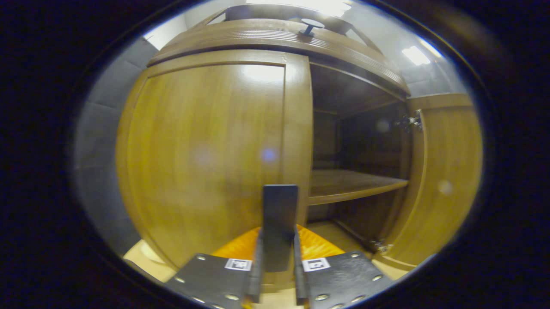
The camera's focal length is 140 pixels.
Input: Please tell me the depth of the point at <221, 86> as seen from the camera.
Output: 4.1 inches
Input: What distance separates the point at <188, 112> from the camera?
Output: 4.0 inches
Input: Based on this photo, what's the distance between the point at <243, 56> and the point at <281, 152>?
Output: 4.9 inches
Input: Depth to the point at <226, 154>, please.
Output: 4.3 inches
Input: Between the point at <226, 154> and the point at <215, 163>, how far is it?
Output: 0.5 inches
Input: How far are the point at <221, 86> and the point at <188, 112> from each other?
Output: 1.6 inches
